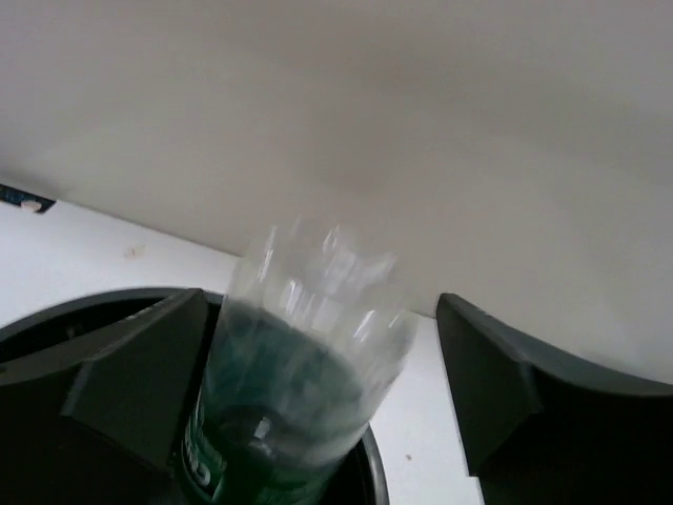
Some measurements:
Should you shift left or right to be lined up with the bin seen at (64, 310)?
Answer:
Left.
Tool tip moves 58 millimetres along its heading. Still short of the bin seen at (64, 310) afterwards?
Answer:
No.
